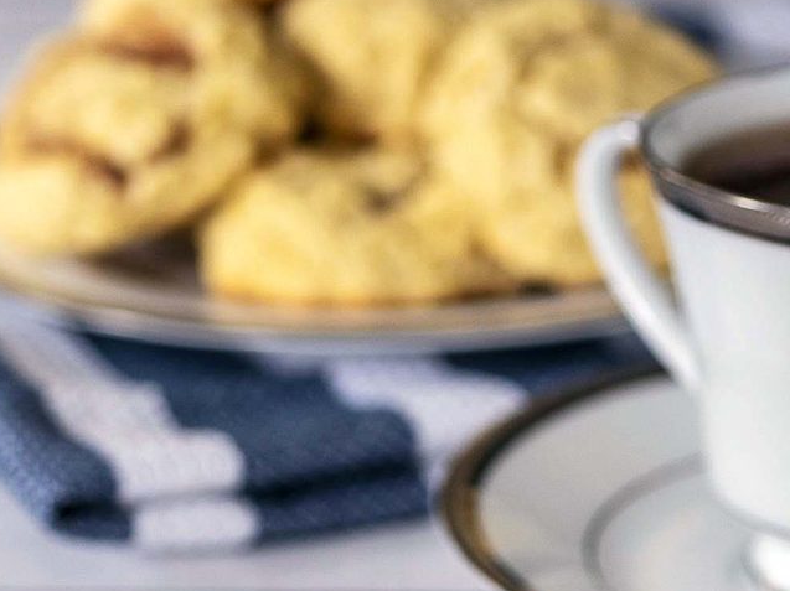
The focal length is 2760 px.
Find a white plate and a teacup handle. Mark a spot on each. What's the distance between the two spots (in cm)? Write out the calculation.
White plate: pixel (239, 323), depth ≈ 66.3 cm
Teacup handle: pixel (626, 252), depth ≈ 59.8 cm
Difference in the image plane ≈ 8.6 cm
Depth difference = 66.3 - 59.8 = 6.5 cm
Total distance = sqrt(difference in the image plane^2 + depth difference^2) = sqrt(8.6^2 + 6.5^2) = 10.8 cm
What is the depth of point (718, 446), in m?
0.56
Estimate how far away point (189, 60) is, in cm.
70.9
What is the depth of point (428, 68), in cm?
72.2
